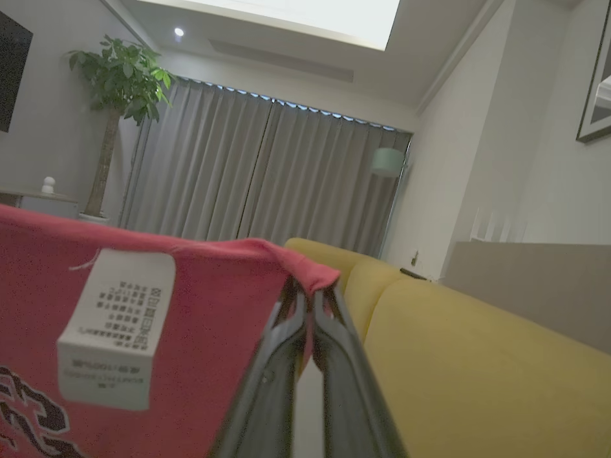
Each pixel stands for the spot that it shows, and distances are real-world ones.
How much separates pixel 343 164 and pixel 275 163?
72.2 cm

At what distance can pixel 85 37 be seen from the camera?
8.711 feet

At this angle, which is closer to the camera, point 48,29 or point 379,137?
point 48,29

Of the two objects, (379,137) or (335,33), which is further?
(379,137)

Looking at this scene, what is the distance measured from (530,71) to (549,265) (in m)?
1.151

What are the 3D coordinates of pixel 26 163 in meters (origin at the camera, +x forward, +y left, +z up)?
(2.391, 2.110, 0.495)

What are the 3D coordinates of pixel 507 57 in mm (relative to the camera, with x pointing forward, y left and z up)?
(1522, -949, 807)

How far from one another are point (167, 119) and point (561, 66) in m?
3.494

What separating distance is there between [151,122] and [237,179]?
3.856ft

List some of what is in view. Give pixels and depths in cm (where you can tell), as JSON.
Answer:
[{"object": "rectangular white care label", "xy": [115, 325]}, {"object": "mustard-yellow sofa", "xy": [474, 357], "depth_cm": 50.7}]

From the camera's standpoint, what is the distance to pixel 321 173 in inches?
136.24

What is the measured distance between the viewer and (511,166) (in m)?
1.496

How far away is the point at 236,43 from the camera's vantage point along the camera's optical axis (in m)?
3.206

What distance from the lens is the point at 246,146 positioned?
354.6cm

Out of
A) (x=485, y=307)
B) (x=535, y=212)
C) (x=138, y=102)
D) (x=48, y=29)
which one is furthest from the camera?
(x=138, y=102)

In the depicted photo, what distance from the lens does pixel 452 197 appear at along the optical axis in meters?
1.676

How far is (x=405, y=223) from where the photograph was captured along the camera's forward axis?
2613 millimetres

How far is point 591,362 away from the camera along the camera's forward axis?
1.292 feet
